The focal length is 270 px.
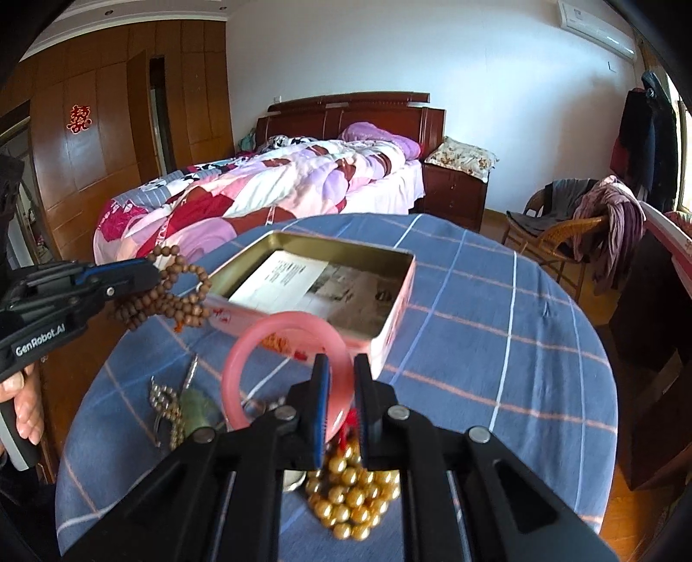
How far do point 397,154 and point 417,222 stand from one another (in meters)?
1.36

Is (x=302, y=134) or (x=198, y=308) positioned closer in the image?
(x=198, y=308)

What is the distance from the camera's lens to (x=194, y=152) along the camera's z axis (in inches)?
100.53

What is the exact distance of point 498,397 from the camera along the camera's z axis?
0.586ft

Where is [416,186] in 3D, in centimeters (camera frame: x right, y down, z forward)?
(56.8, -78.3, 174.8)

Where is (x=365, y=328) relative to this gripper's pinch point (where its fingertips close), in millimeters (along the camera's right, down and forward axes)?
(26, -4, 126)

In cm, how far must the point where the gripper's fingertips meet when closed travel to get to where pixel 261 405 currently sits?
10.0

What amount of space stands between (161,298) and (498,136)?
2.42m

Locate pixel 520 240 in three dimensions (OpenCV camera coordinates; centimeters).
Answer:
(111.8, -33.5, 131.8)

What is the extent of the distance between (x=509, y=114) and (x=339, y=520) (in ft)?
8.15

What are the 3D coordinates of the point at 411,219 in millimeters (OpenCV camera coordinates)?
(128, -131, 436)

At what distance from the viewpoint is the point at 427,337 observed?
242 mm

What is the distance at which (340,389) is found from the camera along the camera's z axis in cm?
11.2

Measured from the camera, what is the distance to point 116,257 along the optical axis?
778mm

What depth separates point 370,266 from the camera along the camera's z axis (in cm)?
32.0

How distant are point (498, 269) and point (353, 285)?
8.05 inches

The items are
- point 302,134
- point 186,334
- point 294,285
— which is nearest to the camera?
point 186,334

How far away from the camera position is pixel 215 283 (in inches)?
10.72

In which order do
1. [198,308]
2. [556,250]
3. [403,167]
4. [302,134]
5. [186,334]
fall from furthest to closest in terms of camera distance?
1. [302,134]
2. [403,167]
3. [556,250]
4. [186,334]
5. [198,308]

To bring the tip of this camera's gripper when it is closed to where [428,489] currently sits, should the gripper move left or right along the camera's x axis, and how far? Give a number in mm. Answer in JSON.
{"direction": "right", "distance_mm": 18}

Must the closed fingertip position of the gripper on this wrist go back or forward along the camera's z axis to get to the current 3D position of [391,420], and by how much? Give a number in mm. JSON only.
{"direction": "back", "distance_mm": 61}

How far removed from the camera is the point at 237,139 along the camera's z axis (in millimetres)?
2929

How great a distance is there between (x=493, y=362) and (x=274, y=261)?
0.953 feet

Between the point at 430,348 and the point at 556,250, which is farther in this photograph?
the point at 556,250

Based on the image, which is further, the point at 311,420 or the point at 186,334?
the point at 186,334

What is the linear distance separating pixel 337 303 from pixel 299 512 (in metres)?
0.21

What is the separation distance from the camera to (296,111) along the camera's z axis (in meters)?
2.23
